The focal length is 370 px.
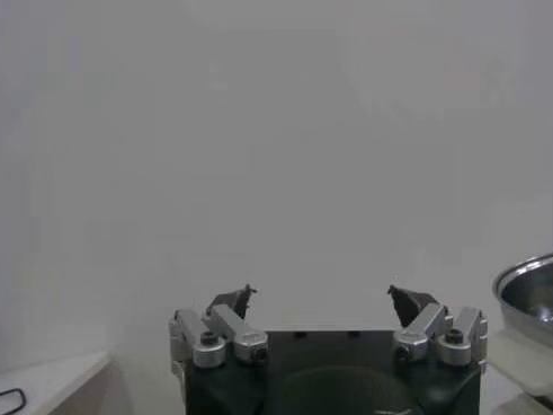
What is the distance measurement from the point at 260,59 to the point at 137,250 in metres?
0.387

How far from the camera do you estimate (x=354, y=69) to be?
59.7cm

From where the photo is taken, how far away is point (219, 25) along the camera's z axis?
2.006ft

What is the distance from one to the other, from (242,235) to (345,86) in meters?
0.301

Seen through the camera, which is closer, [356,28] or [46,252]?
[356,28]

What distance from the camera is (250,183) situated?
630 millimetres

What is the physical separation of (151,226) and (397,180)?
16.74 inches

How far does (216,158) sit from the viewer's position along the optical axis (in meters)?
0.631

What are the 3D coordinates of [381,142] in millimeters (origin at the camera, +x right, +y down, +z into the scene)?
(174, -107, 603)

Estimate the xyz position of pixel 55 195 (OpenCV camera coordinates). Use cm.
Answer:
(-38.2, -2.0, 66.6)

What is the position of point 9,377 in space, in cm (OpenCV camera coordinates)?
(-47.3, 30.1, 68.4)

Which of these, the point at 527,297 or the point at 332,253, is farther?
the point at 332,253

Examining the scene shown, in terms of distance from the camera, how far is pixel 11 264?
0.689 metres

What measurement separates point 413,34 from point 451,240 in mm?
344

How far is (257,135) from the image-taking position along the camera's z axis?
622 millimetres

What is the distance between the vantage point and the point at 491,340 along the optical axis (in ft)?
1.019

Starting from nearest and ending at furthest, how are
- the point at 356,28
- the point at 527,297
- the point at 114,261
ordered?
the point at 527,297, the point at 356,28, the point at 114,261

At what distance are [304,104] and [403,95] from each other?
163mm

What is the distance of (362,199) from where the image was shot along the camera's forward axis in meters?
0.615

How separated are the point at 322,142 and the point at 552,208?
0.400 m

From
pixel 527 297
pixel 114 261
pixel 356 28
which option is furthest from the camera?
pixel 114 261

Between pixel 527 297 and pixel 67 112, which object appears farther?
pixel 67 112

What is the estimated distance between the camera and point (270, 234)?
635 millimetres
